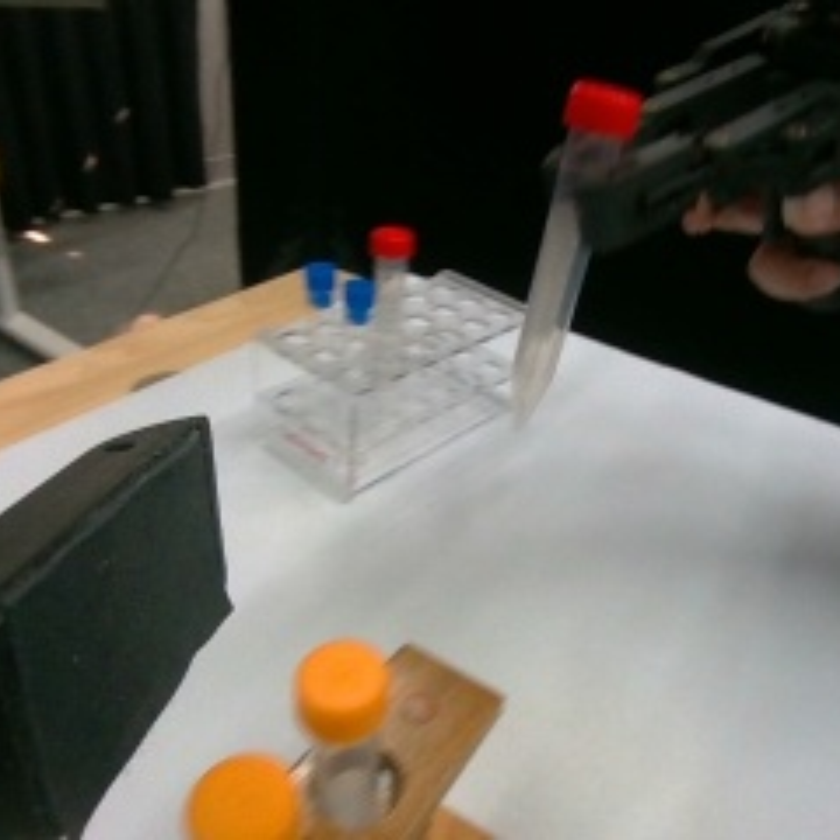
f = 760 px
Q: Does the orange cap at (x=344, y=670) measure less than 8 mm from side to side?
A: nope
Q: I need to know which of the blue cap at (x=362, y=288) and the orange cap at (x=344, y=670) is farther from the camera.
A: The blue cap lies farther out.
